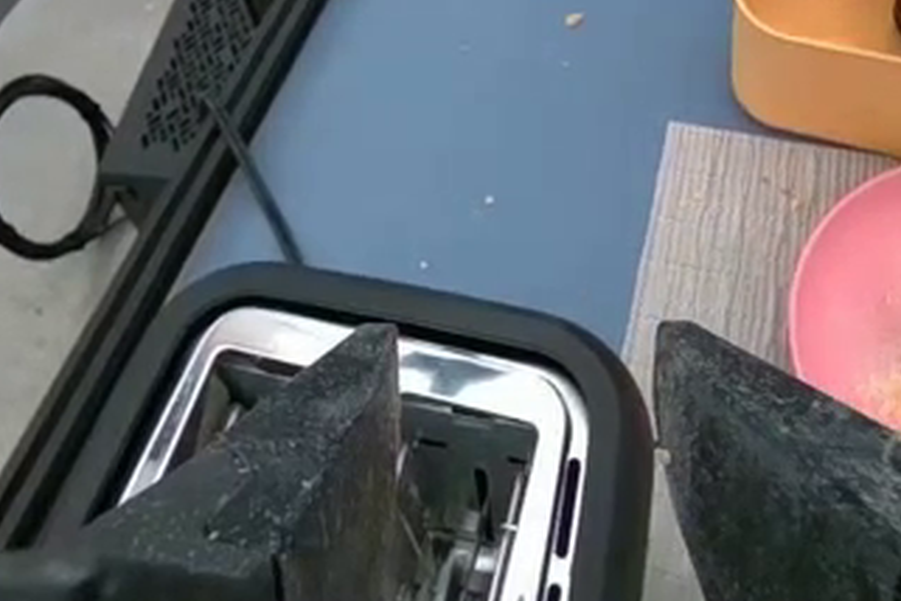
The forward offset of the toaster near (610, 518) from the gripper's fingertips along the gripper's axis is 2.5in.
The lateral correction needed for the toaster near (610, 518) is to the right.
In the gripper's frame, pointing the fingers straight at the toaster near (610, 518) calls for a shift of 0.9in right and 2.8in down.
